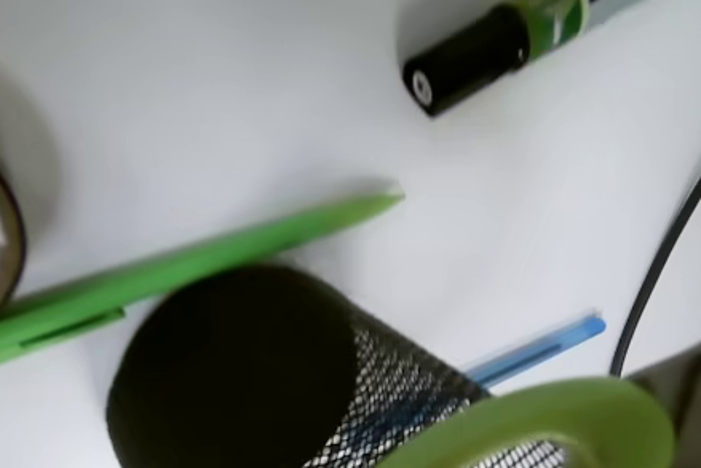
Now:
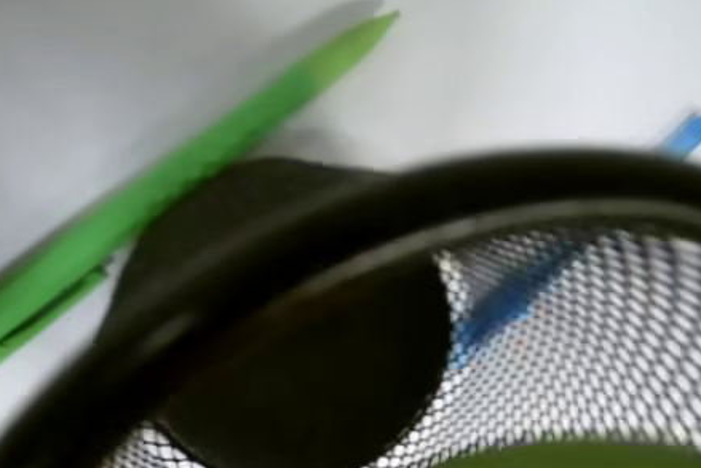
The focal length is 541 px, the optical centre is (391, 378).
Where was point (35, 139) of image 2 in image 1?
[115, 205]
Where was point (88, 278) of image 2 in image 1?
[109, 315]
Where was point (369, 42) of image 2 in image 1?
[379, 210]
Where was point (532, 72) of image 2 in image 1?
[486, 256]
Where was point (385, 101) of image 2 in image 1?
[376, 248]
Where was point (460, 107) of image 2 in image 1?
[428, 266]
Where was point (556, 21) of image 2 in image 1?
[513, 228]
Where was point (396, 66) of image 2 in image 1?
[392, 227]
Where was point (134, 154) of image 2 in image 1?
[183, 234]
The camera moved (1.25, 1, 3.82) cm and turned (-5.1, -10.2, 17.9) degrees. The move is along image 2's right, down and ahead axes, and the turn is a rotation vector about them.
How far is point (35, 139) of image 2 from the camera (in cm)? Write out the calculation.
In image 1: (115, 205)
Lens distortion: small
Without the rotation = (115, 205) rotated by (5.1, 10.2, -17.9) degrees = (177, 242)
Parallax in x = 177 - 35 = 142 px
Pixels from centre = 177 - 391 = -214 px
Depth = (focal length * move right - pixels from centre * move ahead) / parallax = (541 * 1.25 - (-214) * 3.82) / 142 = (676.25 - (-817.48)) / 142 = 1493.73 / 142 = 10.5 cm
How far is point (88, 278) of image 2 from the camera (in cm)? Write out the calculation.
In image 1: (109, 315)
Lens distortion: small
Without the rotation = (109, 315) rotated by (5.1, 10.2, -17.9) degrees = (207, 343)
Parallax in x = 207 - 88 = 119 px
Pixels from centre = 207 - 391 = -184 px
Depth = (focal length * move right - pixels from centre * move ahead) / parallax = (541 * 1.25 - (-184) * 3.82) / 119 = (676.25 - (-702.88)) / 119 = 1379.13 / 119 = 11.6 cm
